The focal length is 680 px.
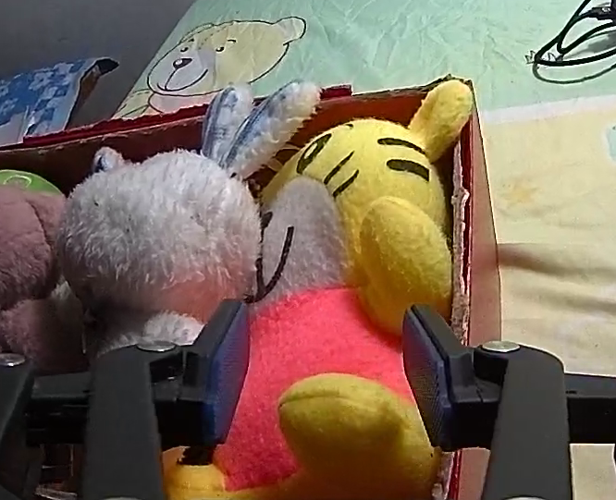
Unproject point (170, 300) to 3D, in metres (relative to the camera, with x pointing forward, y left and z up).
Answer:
(0.223, 0.045, -0.017)

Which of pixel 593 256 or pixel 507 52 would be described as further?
pixel 507 52

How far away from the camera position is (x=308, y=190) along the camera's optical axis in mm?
248

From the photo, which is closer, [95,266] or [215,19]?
[95,266]

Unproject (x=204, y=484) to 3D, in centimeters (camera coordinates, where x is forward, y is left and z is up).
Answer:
(21.7, 3.4, -7.8)

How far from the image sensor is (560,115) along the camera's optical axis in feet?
1.400

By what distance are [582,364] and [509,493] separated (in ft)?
0.881

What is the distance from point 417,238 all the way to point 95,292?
10.7 centimetres

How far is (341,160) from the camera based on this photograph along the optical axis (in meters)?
0.244

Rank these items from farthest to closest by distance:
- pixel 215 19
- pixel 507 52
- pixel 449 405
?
pixel 215 19 > pixel 507 52 > pixel 449 405

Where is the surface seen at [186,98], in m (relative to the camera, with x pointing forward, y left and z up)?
(0.583, 0.106, 0.130)

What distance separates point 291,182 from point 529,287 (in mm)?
155

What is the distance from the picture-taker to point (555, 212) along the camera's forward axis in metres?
0.374

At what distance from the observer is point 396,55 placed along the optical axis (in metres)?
0.531

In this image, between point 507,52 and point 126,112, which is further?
point 126,112

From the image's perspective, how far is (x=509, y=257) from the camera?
0.365 metres

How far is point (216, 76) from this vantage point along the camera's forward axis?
0.594 meters

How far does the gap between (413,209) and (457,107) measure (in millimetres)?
54

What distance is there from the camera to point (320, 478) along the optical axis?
7.30 inches

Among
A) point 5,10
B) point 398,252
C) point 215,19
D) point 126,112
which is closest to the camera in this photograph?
point 398,252

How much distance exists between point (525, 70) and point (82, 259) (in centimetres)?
36.4

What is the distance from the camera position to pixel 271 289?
24.4cm

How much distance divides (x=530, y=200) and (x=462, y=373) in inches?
12.19
